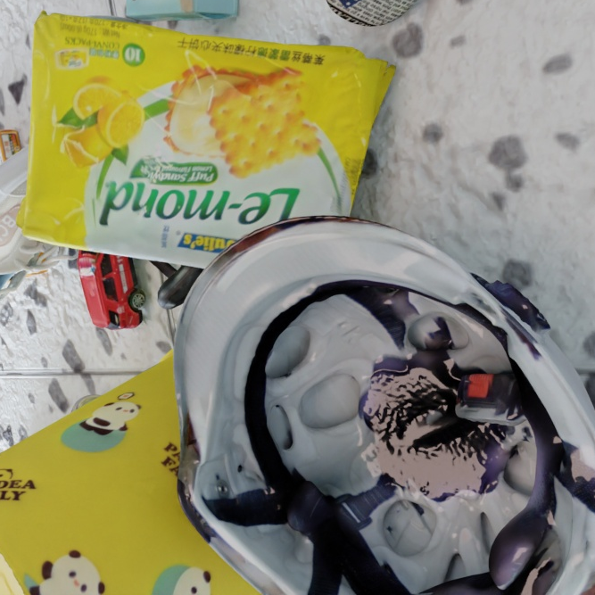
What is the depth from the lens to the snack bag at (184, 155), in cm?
55.7
